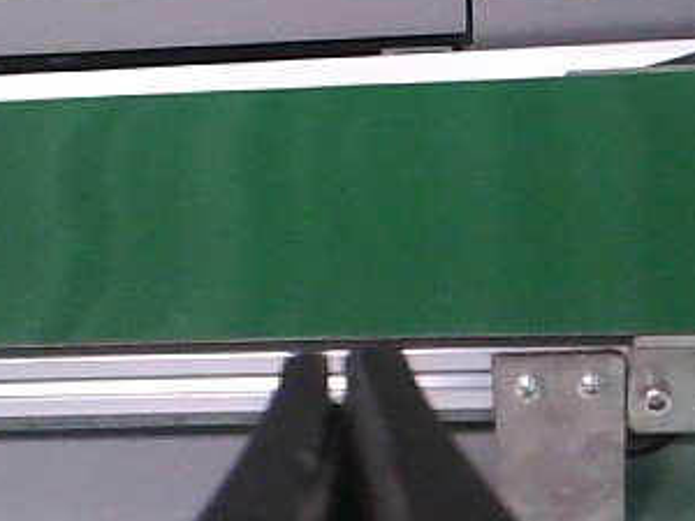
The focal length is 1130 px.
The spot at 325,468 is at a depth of 9.2 centimetres.
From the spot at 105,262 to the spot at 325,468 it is 26.2 centimetres.
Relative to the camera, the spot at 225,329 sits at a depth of 31.1 centimetres.
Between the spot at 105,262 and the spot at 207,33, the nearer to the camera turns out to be the spot at 105,262.
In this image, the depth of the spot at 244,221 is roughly 35.5 centimetres.
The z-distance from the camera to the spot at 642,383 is 29.1 centimetres.
